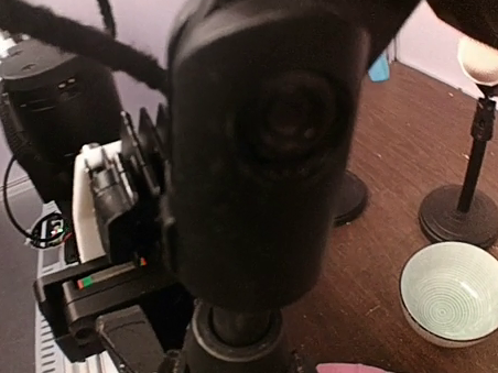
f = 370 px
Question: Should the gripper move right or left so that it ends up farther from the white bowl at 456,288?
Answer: left

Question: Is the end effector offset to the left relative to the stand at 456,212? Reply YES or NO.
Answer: YES

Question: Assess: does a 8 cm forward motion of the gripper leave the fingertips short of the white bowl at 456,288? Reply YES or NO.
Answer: YES

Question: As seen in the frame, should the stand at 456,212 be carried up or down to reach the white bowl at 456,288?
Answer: down

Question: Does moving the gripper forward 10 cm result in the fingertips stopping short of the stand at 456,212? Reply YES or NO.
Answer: YES

